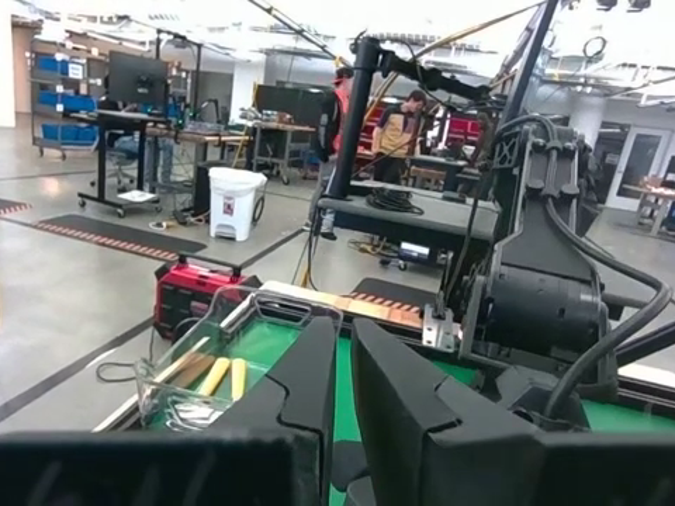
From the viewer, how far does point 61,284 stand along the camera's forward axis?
2.607m

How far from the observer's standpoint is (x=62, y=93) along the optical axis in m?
5.070

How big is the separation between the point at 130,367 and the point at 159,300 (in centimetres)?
36.1

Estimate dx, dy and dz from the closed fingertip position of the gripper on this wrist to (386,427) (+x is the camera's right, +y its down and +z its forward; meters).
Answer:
(0.006, 0.009, -0.034)

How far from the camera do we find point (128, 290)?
2.688 metres

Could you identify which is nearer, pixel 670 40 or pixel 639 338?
pixel 639 338

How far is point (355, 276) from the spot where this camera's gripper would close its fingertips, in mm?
3494

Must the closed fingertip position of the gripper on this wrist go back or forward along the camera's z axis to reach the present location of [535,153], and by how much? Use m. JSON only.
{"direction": "forward", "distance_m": 0.294}

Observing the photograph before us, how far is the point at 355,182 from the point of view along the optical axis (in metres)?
1.252

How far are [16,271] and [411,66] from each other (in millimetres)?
2690

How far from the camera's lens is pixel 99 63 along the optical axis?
5.162 meters

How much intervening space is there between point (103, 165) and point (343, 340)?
4.679 meters

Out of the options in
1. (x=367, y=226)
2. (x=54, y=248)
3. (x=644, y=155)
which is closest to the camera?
(x=367, y=226)

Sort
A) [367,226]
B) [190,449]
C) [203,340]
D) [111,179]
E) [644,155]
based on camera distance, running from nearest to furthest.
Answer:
[190,449]
[203,340]
[367,226]
[111,179]
[644,155]

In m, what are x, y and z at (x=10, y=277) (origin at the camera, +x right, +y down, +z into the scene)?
(-1.959, 0.147, 2.565)

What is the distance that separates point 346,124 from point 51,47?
18.334ft

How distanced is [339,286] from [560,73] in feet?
12.410

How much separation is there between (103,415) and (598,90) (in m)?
5.691

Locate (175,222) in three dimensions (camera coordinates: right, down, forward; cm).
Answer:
(-152.9, -28.4, 417.8)

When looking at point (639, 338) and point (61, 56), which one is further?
point (61, 56)

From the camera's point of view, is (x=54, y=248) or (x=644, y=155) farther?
(x=644, y=155)

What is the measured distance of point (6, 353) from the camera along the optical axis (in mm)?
1881

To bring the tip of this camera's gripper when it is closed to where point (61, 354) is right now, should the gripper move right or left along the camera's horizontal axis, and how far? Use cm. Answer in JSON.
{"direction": "left", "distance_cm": 124.6}

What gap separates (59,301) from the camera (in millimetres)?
2401

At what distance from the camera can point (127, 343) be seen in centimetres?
213.2

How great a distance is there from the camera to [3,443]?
3.2 centimetres

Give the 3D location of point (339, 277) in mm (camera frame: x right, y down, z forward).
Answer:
(9, 188, 3503)
